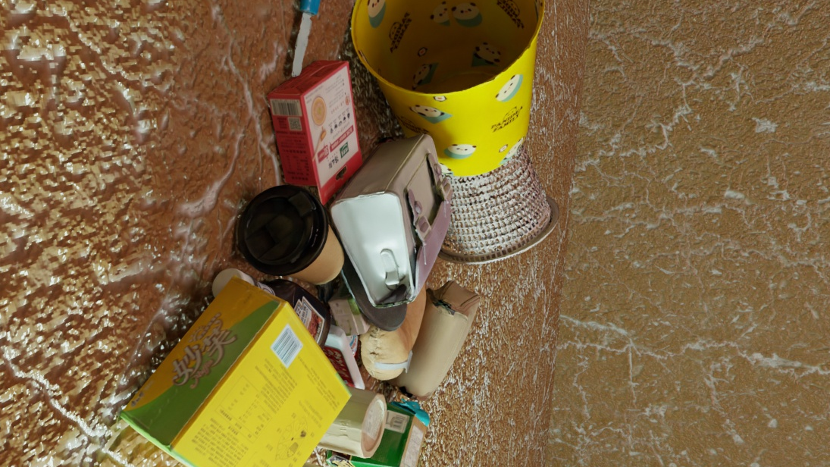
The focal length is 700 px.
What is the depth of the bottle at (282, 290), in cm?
74.2
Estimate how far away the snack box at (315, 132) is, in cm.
77.1
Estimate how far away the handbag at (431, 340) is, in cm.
114.7
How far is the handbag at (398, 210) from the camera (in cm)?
84.8
